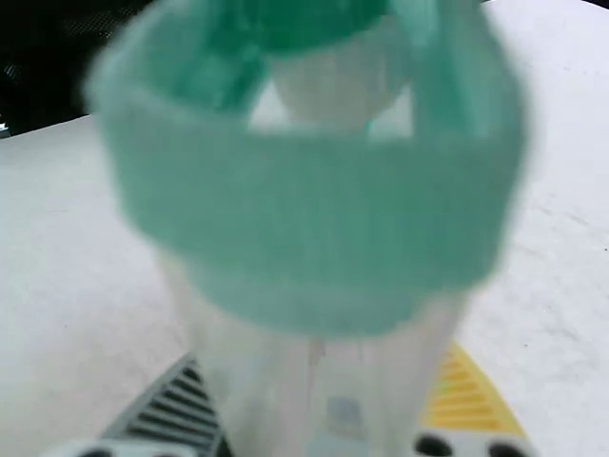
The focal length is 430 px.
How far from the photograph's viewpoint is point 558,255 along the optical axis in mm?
292

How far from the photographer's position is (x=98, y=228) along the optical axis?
33.8cm

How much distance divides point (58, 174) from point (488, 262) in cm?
36.5

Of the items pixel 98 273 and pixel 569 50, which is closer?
pixel 98 273

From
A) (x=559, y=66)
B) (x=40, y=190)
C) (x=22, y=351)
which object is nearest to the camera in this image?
(x=22, y=351)

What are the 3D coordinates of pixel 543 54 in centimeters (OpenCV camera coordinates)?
(27.5, -19.9, 49.4)

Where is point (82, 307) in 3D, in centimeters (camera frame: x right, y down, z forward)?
(-14.6, 5.3, 28.5)

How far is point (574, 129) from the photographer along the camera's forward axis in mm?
392

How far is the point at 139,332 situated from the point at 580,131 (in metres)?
0.402

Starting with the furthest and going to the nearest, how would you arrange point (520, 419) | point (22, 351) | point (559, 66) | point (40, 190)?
point (559, 66) > point (40, 190) > point (22, 351) > point (520, 419)

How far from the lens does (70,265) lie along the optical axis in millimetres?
314

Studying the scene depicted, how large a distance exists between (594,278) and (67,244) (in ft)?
1.217

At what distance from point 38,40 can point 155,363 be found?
0.451 metres

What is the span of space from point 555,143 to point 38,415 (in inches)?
17.01

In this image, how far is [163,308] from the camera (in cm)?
27.7

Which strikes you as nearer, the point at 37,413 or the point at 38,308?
the point at 37,413

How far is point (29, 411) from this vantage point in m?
0.238

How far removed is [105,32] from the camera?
0.508 m

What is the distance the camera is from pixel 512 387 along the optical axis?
232 millimetres

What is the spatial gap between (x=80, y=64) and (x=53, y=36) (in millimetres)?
39

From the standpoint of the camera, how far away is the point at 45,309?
287 mm

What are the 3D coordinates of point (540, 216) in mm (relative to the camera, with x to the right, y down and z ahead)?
(174, -9, 318)

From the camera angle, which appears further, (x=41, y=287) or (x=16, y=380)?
(x=41, y=287)
